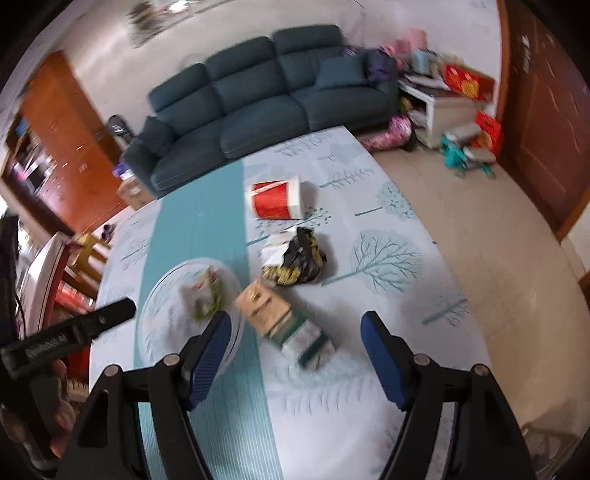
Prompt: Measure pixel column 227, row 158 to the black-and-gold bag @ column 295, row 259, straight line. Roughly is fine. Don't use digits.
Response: four feet

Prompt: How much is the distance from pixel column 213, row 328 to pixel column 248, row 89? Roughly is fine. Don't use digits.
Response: six feet

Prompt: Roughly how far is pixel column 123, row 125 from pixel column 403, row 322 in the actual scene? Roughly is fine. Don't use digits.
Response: nine feet

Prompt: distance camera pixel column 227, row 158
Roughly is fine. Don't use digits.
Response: four feet

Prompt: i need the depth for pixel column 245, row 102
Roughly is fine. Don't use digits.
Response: five feet

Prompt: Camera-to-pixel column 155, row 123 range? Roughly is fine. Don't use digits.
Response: four feet

